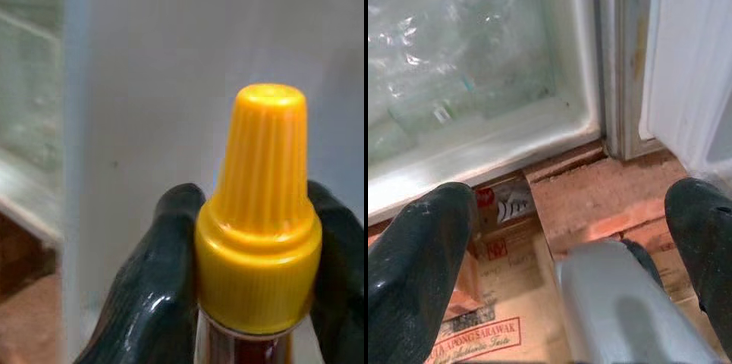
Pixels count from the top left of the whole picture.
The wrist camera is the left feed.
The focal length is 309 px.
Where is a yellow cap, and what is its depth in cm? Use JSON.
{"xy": [260, 220], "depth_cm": 5.9}
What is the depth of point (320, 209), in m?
0.072
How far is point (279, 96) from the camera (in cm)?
5.7
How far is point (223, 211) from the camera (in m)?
0.062
